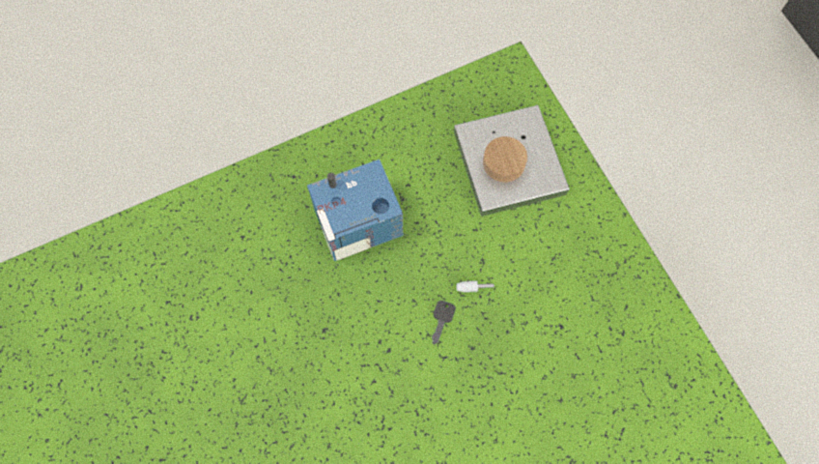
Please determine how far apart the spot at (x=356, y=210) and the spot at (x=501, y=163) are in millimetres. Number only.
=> 169
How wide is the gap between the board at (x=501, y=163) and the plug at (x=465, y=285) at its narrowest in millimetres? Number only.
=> 76
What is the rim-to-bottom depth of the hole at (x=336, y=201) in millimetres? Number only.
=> 5
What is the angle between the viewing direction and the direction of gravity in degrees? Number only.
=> 21
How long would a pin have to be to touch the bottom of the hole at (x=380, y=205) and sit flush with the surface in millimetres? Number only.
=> 14
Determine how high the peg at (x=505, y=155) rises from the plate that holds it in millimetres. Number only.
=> 17
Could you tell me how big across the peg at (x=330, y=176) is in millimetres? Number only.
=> 8
